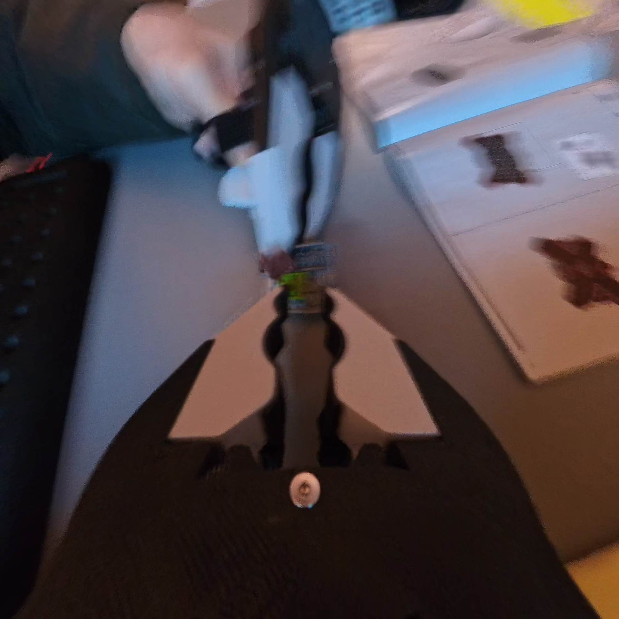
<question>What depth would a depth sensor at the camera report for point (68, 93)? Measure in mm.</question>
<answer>around 211 mm</answer>
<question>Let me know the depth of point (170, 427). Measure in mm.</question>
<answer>around 66 mm</answer>
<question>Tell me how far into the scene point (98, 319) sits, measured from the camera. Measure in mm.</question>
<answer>around 185 mm</answer>
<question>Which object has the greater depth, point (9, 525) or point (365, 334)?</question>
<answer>point (9, 525)</answer>
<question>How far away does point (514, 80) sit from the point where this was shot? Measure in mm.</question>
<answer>around 207 mm</answer>
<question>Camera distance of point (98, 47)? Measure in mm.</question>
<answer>around 185 mm</answer>
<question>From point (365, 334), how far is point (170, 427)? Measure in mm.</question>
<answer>around 67 mm</answer>
